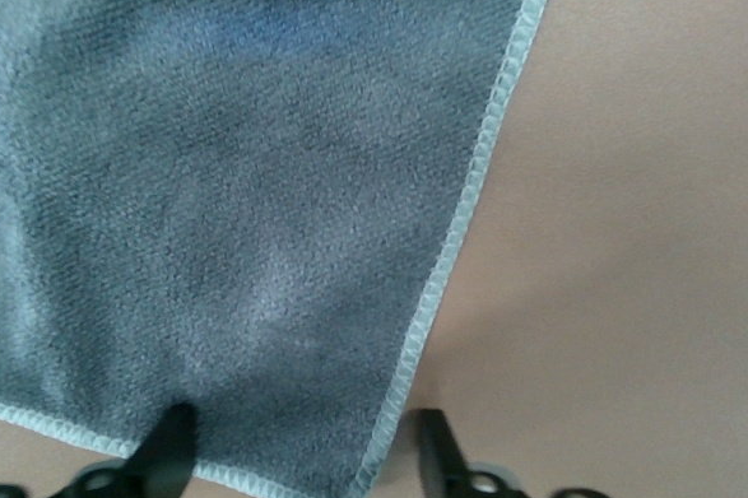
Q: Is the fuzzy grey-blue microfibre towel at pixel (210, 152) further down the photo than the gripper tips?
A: No
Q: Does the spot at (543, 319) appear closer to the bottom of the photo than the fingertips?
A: No
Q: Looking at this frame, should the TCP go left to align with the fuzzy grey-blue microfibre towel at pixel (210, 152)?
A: Yes
